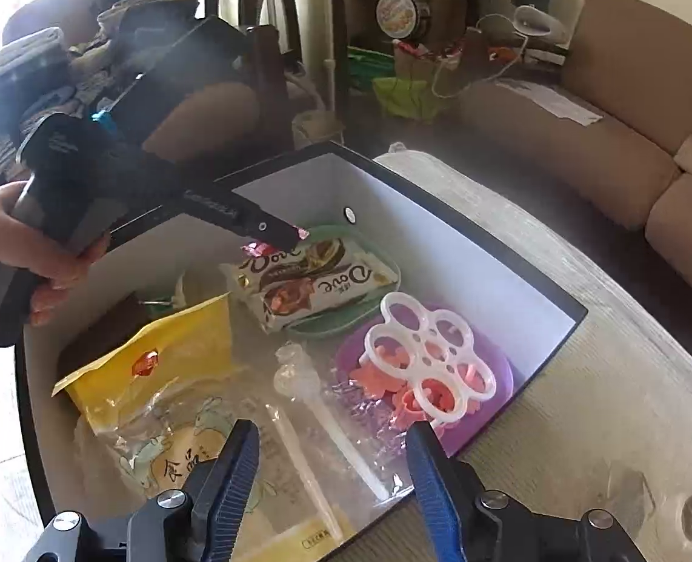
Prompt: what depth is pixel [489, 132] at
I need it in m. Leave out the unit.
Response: 0.921

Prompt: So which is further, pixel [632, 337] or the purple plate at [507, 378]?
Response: pixel [632, 337]

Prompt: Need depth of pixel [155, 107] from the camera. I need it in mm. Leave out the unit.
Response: 134

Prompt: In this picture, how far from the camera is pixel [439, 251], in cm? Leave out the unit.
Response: 28.8

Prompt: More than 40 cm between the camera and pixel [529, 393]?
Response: No

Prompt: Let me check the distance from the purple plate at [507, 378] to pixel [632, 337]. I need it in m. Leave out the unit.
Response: 0.192

